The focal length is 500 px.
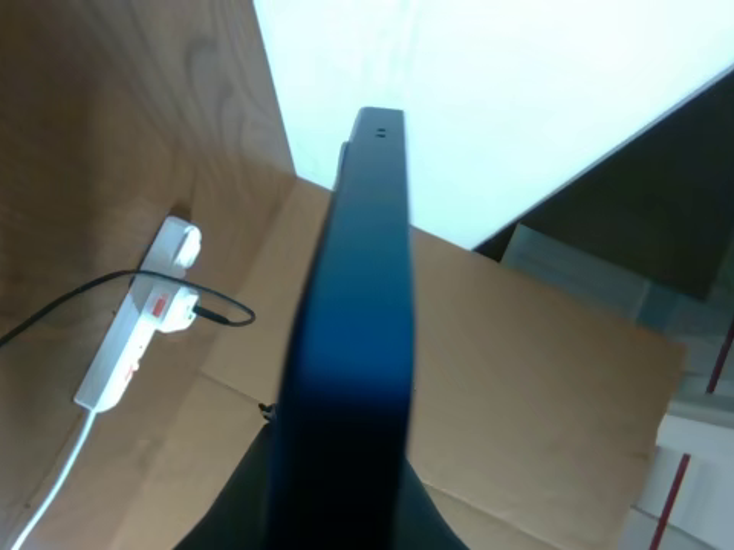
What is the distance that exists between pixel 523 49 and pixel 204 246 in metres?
0.42

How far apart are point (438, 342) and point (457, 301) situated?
0.08 m

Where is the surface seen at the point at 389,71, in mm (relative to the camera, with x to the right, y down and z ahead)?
(21, -204, 499)

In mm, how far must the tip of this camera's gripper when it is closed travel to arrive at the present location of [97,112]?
310

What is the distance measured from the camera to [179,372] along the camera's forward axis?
0.76 m

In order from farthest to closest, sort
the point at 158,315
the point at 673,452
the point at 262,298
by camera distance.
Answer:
the point at 673,452, the point at 262,298, the point at 158,315

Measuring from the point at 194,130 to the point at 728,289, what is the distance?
9.907 feet

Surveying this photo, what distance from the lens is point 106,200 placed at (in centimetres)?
36.6

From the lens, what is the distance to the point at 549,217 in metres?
0.90

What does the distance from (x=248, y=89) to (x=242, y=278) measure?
40.7cm

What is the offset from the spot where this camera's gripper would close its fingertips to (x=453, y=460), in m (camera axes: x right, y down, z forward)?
(0.154, 0.284, 0.767)

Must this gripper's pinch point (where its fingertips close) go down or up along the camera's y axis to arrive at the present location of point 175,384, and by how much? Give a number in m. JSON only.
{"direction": "down", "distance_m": 0.139}

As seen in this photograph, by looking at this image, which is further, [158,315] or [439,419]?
[439,419]

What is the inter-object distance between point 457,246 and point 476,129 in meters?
0.38

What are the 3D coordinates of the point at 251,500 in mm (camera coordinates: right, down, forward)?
(-15, 29, 64)

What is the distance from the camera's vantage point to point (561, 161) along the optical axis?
0.56m

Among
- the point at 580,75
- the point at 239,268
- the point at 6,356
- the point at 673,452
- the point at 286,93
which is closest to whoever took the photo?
the point at 6,356

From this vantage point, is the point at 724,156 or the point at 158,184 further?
the point at 724,156

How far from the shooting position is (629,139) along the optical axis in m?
0.48

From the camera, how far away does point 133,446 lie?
69.3 centimetres

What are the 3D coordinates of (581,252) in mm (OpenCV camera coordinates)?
(375, -39, 904)

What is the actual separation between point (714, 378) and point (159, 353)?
2868mm

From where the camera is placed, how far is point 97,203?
1.171ft

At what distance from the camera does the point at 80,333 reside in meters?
0.41

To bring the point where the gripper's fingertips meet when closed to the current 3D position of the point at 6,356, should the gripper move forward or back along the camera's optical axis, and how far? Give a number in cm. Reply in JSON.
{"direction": "forward", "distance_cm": 23.5}

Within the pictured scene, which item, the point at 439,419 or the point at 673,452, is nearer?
the point at 439,419

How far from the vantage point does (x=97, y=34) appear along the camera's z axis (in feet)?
0.92
